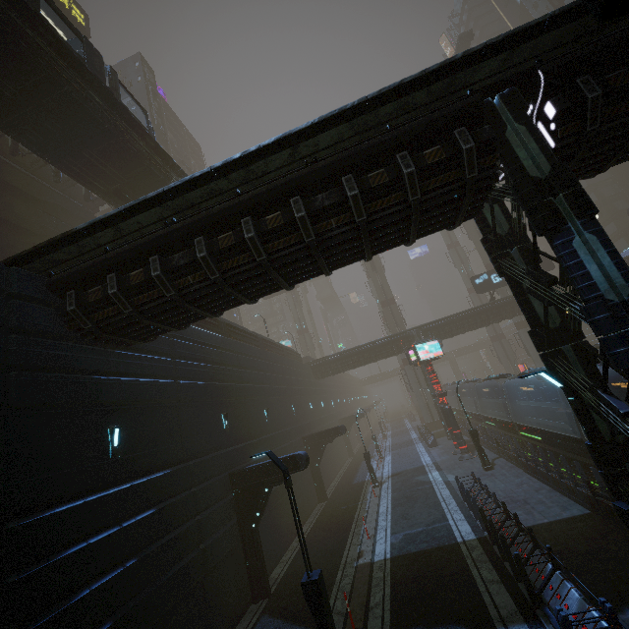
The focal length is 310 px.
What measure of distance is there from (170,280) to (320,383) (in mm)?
33275

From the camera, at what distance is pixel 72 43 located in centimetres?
1652

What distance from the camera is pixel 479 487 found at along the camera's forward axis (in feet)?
50.6

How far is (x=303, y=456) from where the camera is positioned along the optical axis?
1345cm

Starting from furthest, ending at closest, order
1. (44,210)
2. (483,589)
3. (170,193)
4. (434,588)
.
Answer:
(44,210) > (434,588) > (483,589) > (170,193)

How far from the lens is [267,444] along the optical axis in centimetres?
1895

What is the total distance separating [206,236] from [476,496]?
54.1ft

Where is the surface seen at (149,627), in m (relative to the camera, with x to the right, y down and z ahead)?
(-4.39, 8.35, 8.39)

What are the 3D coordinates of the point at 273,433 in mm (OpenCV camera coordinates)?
(-2653, 7766, 20453)

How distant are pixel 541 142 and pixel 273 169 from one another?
6.17 m

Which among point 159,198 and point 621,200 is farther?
point 621,200

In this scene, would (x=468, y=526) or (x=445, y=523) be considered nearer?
(x=468, y=526)

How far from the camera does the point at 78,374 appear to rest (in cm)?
888

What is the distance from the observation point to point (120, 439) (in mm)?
9531

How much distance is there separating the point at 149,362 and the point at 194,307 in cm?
413

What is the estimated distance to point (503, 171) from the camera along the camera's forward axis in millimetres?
9500

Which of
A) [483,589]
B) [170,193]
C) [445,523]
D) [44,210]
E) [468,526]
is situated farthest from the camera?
[44,210]

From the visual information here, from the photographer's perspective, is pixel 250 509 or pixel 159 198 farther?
pixel 250 509

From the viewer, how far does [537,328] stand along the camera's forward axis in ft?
27.8

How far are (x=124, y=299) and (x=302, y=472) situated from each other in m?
19.2

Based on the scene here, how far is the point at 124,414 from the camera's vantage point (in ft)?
33.1

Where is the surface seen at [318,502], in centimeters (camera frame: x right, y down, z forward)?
(34, 1435, 2398)

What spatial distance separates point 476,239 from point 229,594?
48.6 metres
